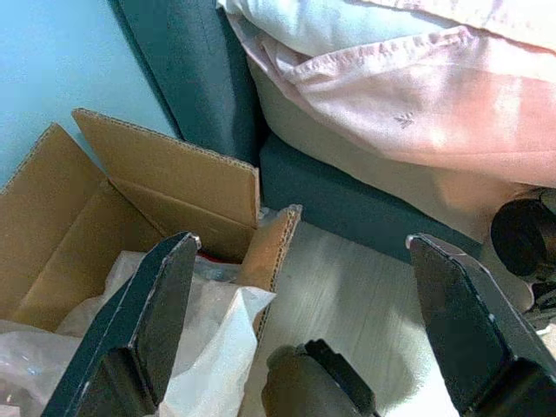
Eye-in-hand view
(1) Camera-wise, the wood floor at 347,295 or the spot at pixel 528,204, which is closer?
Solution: The spot at pixel 528,204 is nearer.
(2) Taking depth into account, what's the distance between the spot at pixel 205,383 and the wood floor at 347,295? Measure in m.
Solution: Close to 0.500 metres.
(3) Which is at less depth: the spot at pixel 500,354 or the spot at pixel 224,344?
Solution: It's the spot at pixel 500,354.
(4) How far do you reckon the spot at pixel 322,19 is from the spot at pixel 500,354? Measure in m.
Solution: Straight line: 0.293 metres.
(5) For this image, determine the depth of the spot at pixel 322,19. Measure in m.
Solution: The depth is 0.294 metres.
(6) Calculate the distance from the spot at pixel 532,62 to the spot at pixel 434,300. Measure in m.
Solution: approx 0.233 metres
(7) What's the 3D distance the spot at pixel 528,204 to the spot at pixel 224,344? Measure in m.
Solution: 0.322 metres or so.
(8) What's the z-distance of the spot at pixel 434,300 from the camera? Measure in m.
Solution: 0.092 metres, roughly.
